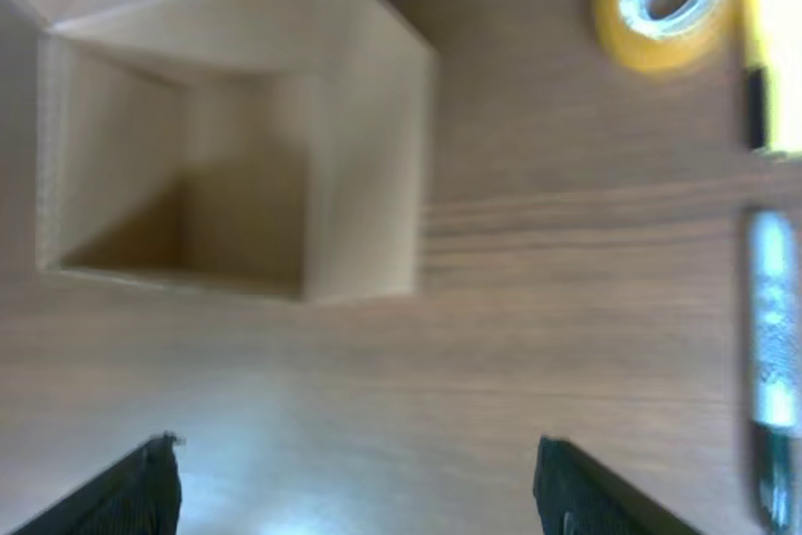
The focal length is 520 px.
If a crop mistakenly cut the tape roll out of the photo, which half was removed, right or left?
right

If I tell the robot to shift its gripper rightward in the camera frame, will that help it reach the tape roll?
yes

